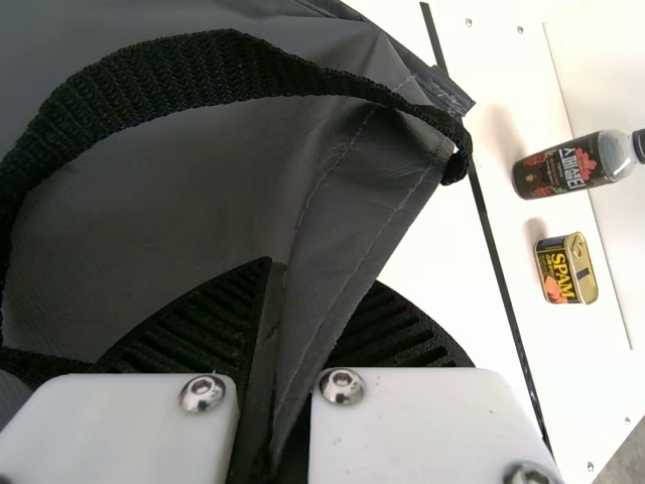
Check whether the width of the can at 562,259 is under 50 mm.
no
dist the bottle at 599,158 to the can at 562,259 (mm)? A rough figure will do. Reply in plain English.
Somewhere around 141 mm.
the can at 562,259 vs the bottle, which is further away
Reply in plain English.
The can sits farther back.
